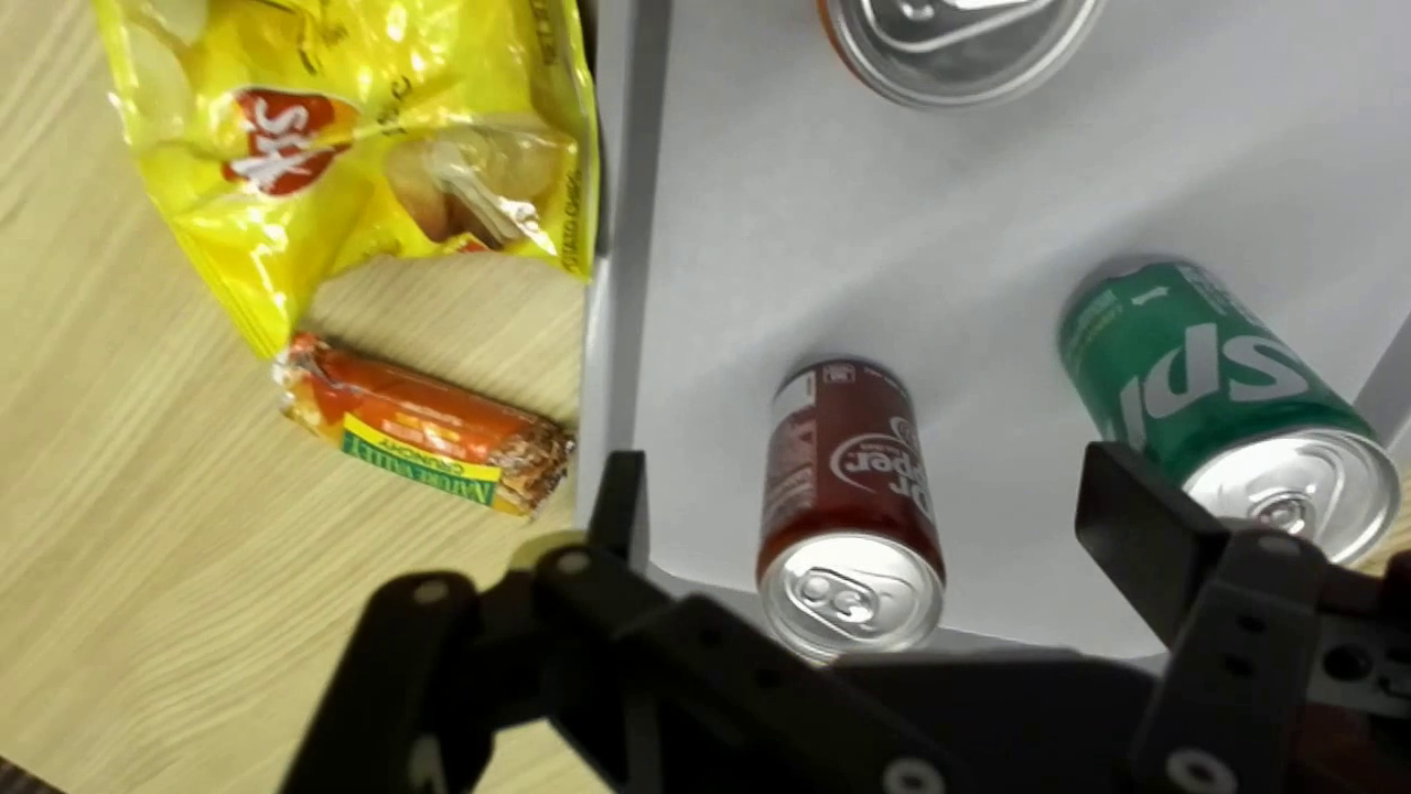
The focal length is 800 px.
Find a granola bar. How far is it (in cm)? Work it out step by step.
Position in the image: (424, 425)
Endpoints: (275, 372), (561, 478)
Apparent span = sqrt((561 - 275)^2 + (478 - 372)^2) = 305 px
Actual span: about 12.4 cm
Distance from the camera = focal length * actual span / apparent span = 800 * 12.4 / 305 = 32.5 cm
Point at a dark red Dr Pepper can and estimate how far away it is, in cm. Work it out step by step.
Position in the image: (843, 473)
Endpoints: (761, 520), (929, 495)
Apparent span = sqrt((929 - 761)^2 + (520 - 495)^2) = 170 px
Actual span: about 5.3 cm
Distance from the camera = focal length * actual span / apparent span = 800 * 5.3 / 170 = 24.9 cm
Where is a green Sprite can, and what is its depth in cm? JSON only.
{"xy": [1202, 364], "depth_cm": 22.4}
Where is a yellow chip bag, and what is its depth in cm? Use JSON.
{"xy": [364, 143], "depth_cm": 25.9}
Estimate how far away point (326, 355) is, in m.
0.331
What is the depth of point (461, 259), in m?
0.315
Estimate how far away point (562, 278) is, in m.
0.315
